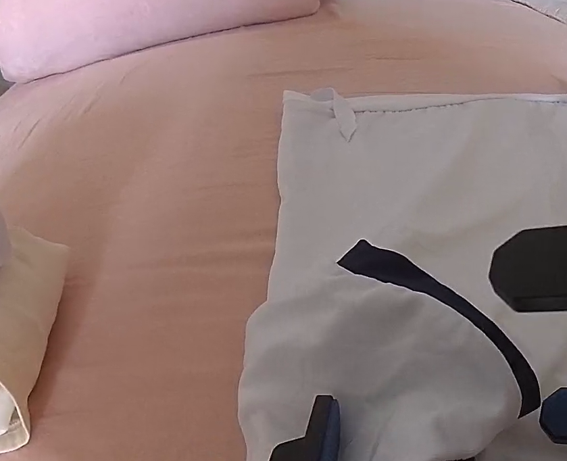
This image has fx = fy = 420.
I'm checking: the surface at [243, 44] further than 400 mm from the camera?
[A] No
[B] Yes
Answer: [B]
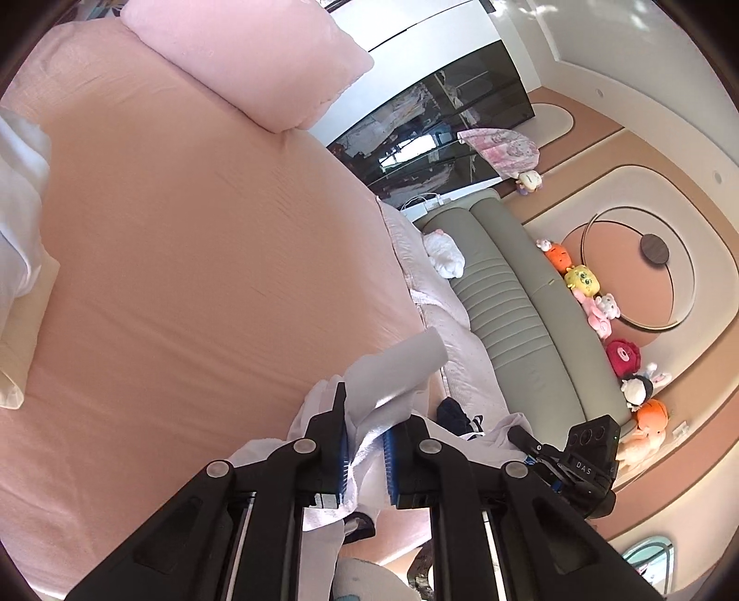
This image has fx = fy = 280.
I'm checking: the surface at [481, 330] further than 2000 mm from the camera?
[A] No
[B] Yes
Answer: [A]
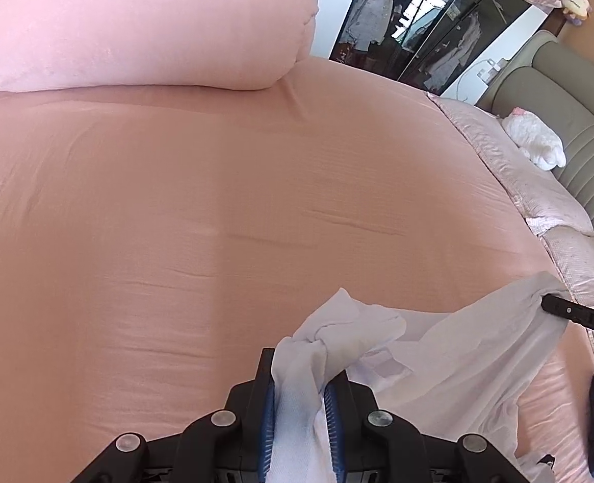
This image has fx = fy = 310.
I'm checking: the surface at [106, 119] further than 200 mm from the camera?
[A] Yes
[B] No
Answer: [A]
